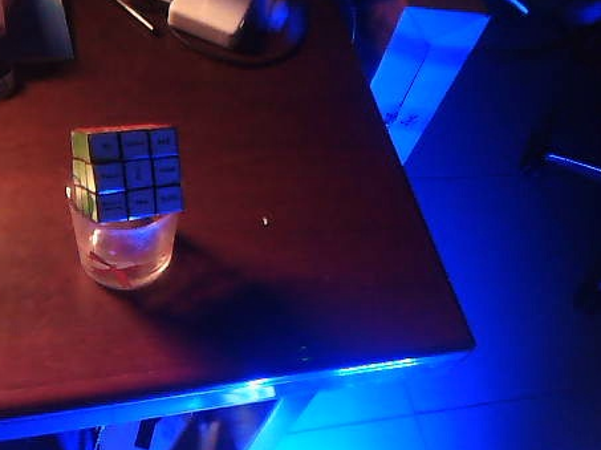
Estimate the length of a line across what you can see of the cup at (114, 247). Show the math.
Physical span ≈ 7.2 cm
Edge pixels: (77, 243), (171, 254)
Apparent span = √((171 - 77)² + (254 - 243)²) = 95 px
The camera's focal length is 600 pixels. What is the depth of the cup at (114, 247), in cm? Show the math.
Depth = focal length · physical span / apparent span = 600 · 7.2 / 95 = 45.5 cm
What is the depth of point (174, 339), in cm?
46.7
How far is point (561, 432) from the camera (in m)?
1.303
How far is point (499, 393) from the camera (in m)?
1.331
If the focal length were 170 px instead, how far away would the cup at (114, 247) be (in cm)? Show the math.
Depth = focal length · physical span / apparent span = 170 · 7.2 / 95 = 12.9 cm
